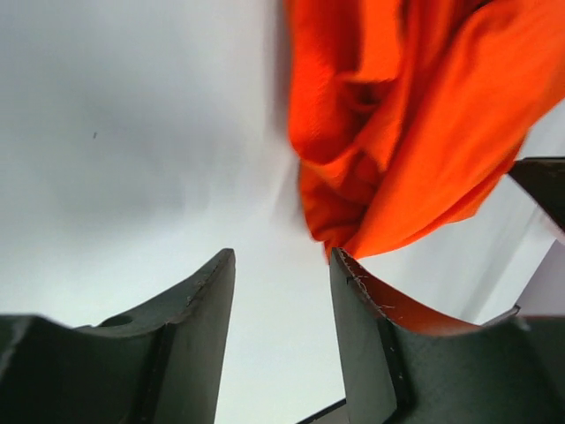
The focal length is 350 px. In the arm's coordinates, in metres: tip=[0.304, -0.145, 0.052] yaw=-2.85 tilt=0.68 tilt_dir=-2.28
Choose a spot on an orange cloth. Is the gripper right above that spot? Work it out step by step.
Orange cloth: at (418, 96)
Where the gripper would land: (235, 214)
Gap right in the image ≈ 0.076 m
Gap up in the image ≈ 0.058 m
Image right, in the arm's axes = (cos(yaw), sin(yaw)) = (cos(-2.85), sin(-2.85)) = (-0.958, -0.287)
Image up, in the arm's axes = (-sin(yaw), cos(yaw)) = (0.287, -0.958)
Move = gap right × image right + gap up × image up = 0.076 × (-0.958, -0.287) + 0.058 × (0.287, -0.958) = (-0.056, -0.077) m
New position = tip + move = (0.304, -0.145) + (-0.056, -0.077) = (0.248, -0.222) m
Distance to move = √((-0.056)² + (-0.077)²) = 0.095 m
Lined up (within 0.02 m)? 0.095 ≥ 0.02, so no
